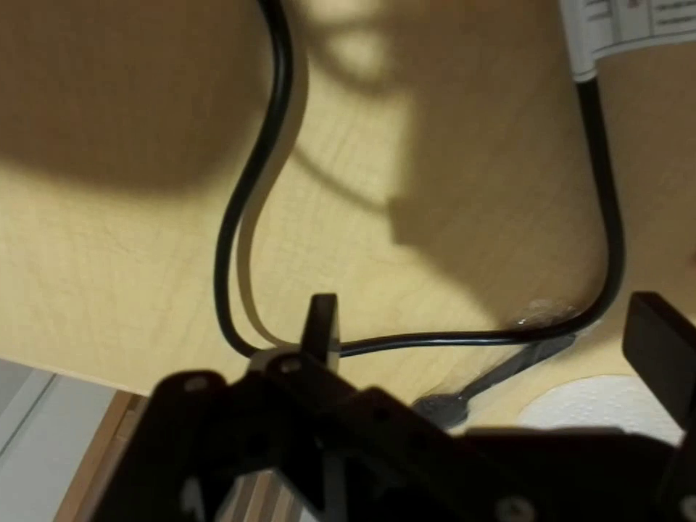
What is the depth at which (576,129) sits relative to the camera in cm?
21.5

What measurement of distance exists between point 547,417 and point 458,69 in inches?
9.01

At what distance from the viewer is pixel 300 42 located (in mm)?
214

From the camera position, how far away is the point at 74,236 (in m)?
0.312

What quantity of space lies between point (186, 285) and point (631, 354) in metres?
0.249

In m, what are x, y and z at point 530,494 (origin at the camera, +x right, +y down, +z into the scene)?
(0.025, 0.032, 0.070)

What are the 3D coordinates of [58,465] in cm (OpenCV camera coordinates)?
(-51.1, 36.4, 98.4)

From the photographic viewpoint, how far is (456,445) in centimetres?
8.3

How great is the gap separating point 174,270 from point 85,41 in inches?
5.11

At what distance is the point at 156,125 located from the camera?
0.252 metres

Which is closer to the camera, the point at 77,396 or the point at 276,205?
the point at 276,205

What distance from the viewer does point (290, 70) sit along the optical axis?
21.4 cm

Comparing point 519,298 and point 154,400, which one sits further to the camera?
point 519,298

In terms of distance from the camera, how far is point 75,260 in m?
0.326

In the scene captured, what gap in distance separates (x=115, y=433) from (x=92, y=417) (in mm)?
107

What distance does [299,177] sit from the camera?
25.7cm

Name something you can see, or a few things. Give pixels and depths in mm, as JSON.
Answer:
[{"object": "white label", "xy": [674, 22], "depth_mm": 182}]

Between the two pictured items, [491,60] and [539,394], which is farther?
[539,394]
